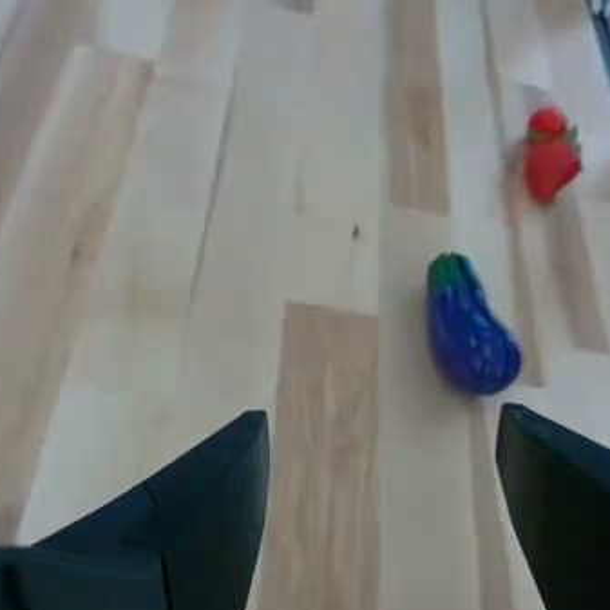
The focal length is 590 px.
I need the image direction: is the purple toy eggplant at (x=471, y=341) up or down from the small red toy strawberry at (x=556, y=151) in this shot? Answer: down
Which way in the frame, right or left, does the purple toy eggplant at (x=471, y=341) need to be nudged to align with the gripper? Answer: left
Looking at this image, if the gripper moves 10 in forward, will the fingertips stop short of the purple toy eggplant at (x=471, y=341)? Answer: no
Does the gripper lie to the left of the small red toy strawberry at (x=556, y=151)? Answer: yes
